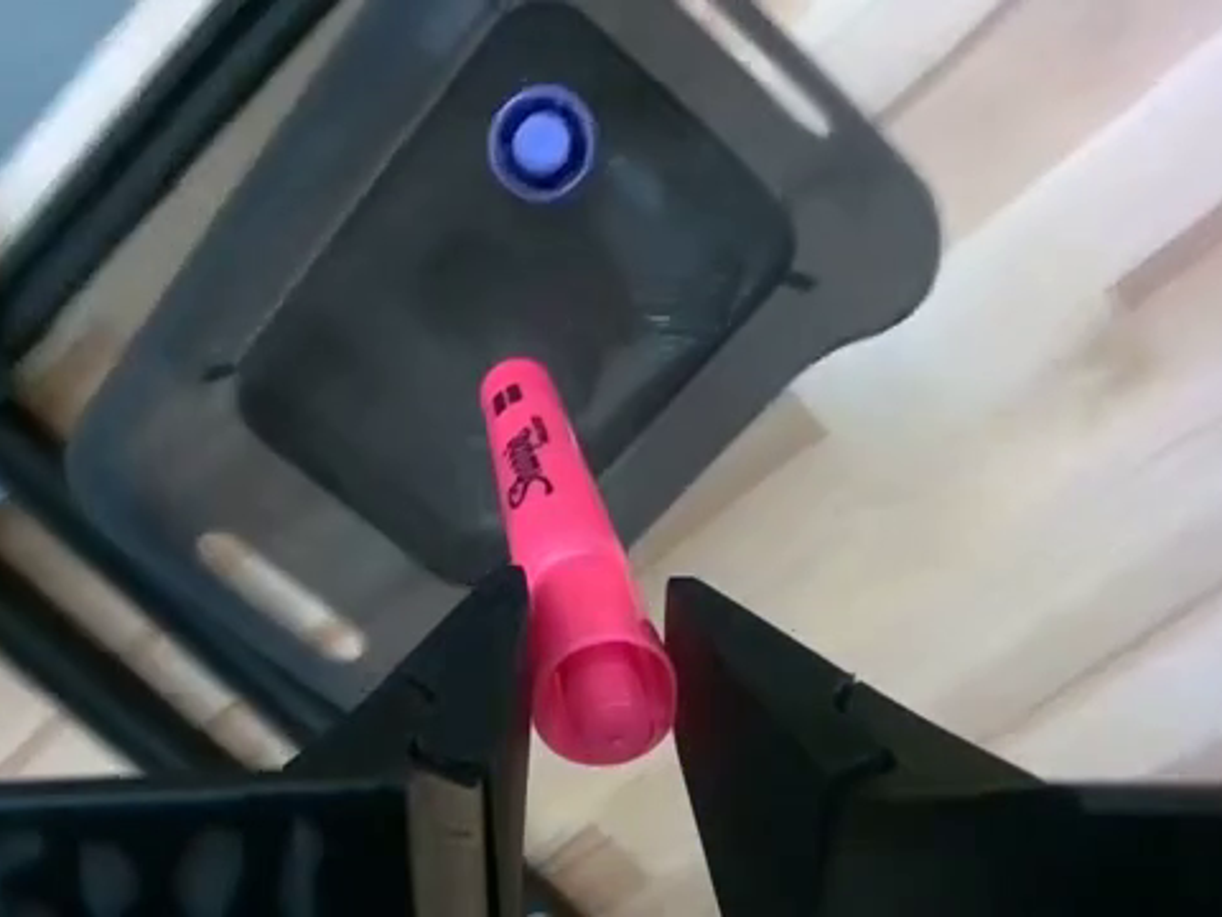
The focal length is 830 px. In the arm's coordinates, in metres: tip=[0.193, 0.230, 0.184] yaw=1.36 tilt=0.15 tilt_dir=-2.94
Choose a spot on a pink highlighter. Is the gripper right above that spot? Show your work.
Pink highlighter: pixel (604, 673)
Going straight down, the gripper lands at: (610, 609)
Error right in the picture ≈ -0.001 m
Error up in the picture ≈ -0.002 m
Picture right, in the arm's axes = (cos(yaw), sin(yaw)) = (cos(1.36), sin(1.36)) = (0.209, 0.978)
Picture up, in the arm's axes = (-sin(yaw), cos(yaw)) = (-0.978, 0.209)
Move = error right × picture right + error up × picture up = -0.001 × (0.209, 0.978) + (-0.002) × (-0.978, 0.209) = (0.002, -0.001) m
New position = tip + move = (0.193, 0.230) + (0.002, -0.001) = (0.195, 0.229) m
Length of the move = √(0.002² + (-0.001)²) = 0.002 m
Lined up (within 0.02 m)? 0.002 < 0.02, so yes
